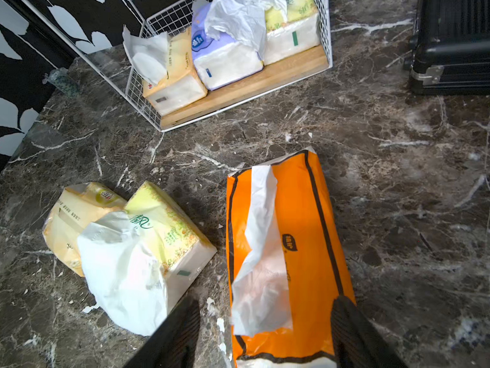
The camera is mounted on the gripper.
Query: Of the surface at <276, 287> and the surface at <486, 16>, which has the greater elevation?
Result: the surface at <276, 287>
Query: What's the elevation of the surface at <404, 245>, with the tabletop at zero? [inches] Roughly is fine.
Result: 0in
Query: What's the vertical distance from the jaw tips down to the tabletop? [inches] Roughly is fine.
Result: 6in
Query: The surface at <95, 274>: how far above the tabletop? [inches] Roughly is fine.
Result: 3in
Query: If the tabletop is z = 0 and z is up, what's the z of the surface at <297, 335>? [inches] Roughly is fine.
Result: 3in
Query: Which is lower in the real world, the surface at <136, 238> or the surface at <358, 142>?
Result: the surface at <358, 142>
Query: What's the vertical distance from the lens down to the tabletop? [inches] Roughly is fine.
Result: 10in
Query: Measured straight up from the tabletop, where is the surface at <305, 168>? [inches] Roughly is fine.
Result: 3in
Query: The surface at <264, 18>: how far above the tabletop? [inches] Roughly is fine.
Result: 3in
